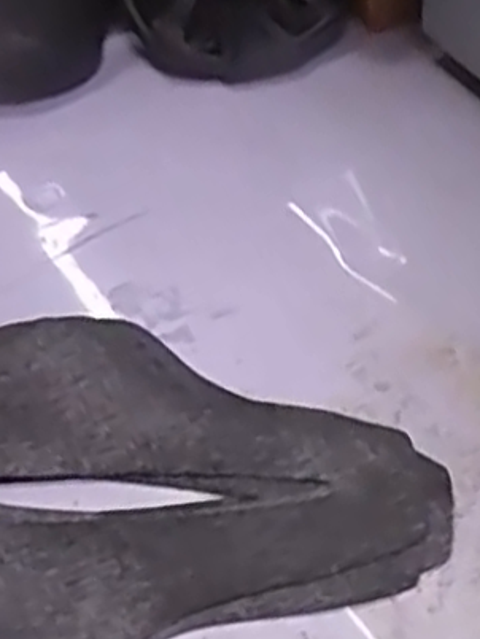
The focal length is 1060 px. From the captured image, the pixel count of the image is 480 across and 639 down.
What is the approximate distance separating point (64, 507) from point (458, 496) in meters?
0.172

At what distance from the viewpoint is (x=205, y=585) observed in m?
0.431

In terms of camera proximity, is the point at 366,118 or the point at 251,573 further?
the point at 366,118

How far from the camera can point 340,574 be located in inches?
16.95

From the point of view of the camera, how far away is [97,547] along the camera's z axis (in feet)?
1.461

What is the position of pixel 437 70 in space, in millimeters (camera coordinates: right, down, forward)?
(121, -150, 655)

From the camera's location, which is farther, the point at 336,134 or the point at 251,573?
the point at 336,134

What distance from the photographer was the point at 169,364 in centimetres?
52.2

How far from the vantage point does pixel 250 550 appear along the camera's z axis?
440 mm

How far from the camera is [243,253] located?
1.849 feet

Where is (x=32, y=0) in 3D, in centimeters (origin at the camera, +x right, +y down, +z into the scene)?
(-11.9, -18.4, 66.9)

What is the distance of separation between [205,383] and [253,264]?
0.256 ft

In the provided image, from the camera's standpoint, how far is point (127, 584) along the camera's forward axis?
0.433m

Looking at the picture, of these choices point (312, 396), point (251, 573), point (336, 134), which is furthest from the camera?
point (336, 134)

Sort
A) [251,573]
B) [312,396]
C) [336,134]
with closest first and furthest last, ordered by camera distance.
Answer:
[251,573], [312,396], [336,134]

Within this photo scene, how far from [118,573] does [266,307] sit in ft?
0.523

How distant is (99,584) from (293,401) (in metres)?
0.125

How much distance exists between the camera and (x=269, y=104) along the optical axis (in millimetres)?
655

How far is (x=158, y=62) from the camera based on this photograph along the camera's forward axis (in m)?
0.680

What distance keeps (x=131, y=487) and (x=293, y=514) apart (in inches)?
2.91

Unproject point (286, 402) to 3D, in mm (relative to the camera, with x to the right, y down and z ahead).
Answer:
(22, 39, 498)

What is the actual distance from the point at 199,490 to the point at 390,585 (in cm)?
9.5
